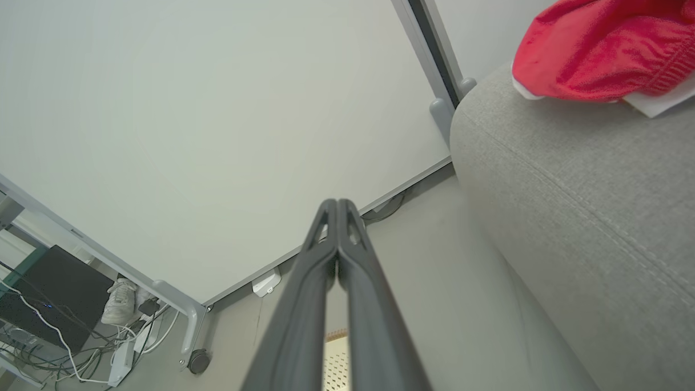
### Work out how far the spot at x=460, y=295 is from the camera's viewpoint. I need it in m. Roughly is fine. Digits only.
0.55

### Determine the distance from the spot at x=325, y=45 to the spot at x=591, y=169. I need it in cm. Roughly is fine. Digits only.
51

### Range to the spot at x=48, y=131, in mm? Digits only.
559

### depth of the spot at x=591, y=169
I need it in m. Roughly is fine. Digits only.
0.21

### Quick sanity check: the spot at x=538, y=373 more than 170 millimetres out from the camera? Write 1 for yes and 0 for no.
1

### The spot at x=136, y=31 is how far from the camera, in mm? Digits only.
496

